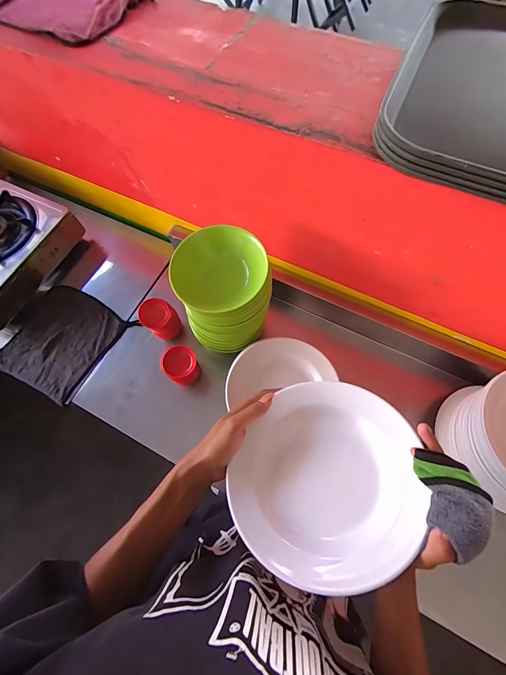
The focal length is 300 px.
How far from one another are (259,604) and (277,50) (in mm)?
788

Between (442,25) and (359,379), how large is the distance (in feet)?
2.422

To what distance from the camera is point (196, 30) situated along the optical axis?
21.88 inches

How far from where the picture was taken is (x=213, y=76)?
492 mm

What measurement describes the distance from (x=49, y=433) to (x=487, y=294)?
73.93 inches

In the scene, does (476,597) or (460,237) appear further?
(476,597)

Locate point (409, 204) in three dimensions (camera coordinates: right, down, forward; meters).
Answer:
(0.233, -0.198, 0.447)

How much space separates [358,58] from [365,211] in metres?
0.266

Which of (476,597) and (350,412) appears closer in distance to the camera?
(350,412)

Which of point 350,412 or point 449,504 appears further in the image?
point 350,412

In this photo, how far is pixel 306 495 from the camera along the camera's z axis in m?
0.354

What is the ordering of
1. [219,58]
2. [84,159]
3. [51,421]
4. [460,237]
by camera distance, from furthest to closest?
[51,421] > [84,159] > [219,58] > [460,237]

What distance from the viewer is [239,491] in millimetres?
355

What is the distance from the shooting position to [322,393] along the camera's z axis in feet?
1.328

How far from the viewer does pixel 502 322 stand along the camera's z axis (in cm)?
55.5

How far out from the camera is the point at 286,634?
0.267 m

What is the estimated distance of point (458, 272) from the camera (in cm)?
50.3

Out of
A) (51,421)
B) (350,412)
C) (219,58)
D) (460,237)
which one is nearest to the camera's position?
(350,412)

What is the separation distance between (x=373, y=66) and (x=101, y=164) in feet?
2.057

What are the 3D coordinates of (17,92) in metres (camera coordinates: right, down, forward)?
(-0.511, -0.531, 0.651)

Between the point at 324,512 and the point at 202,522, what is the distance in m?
0.279

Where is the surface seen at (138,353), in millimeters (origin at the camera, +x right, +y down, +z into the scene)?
(-286, 39, 751)

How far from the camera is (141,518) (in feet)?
1.173
